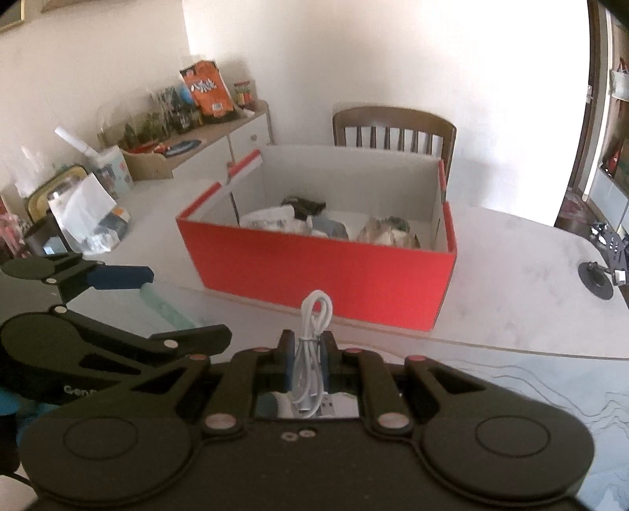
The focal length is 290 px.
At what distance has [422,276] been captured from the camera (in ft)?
0.750

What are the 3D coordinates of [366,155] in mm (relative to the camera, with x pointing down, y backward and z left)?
(-155, -375, -80)

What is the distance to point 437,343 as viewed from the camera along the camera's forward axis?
26.8cm

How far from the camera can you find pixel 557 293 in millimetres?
285

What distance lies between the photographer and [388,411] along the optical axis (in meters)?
0.060

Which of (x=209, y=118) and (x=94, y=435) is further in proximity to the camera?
(x=209, y=118)

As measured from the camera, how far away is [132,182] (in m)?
0.657

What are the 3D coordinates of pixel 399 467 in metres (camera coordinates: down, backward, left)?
(0.037, -0.043, -0.017)

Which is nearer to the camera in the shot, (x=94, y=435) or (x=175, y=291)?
(x=94, y=435)

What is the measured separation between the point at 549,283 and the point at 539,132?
850 millimetres

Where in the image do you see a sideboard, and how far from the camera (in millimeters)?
[220, 137], 821 millimeters

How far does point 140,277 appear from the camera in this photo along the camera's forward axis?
0.205 metres

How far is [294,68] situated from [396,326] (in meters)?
1.032

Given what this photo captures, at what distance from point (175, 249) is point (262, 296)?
19.5cm

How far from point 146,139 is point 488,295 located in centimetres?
100.5

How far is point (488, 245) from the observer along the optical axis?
36.7cm

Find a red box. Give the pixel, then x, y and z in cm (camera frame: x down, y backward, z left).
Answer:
(322, 275), at (0.6, -26.4, -1.3)

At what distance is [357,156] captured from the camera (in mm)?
380

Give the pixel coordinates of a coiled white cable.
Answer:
(312,337)

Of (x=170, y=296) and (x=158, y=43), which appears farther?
(x=158, y=43)
